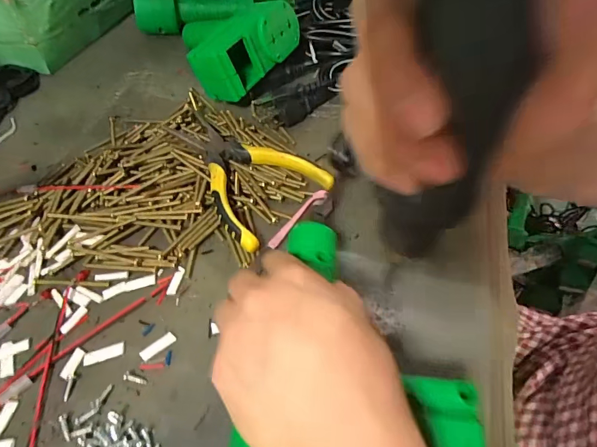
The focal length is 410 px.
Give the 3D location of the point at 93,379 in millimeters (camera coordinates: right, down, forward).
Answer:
(-127, 96, 252)

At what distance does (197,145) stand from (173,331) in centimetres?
16.0

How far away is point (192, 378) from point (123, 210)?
15.2 centimetres

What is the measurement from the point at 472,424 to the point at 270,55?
37.3cm

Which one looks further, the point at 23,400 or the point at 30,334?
the point at 30,334

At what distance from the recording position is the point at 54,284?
297 millimetres

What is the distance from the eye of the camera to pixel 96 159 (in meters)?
0.358

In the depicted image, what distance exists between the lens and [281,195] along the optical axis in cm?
34.2

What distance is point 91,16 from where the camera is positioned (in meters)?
0.518

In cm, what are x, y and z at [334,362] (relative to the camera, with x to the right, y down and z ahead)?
(1.4, 5.5, 16.1)

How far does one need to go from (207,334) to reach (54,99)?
364 millimetres

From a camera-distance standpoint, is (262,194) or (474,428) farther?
(262,194)

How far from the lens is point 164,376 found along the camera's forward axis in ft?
0.827

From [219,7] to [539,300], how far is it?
85.5cm

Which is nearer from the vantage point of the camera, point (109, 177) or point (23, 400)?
point (23, 400)

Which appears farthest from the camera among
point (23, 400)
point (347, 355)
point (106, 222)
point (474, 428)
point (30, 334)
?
point (106, 222)

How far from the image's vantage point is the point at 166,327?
0.896 feet

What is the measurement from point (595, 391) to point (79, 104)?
52.3cm

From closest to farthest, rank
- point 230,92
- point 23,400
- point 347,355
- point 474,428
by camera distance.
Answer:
point 347,355 → point 474,428 → point 23,400 → point 230,92

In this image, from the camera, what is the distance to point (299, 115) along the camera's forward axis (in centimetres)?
40.6

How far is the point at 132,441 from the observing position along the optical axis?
0.739ft

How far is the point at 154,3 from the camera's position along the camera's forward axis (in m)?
0.516

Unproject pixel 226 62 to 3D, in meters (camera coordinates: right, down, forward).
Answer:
(-0.067, -0.150, 0.380)
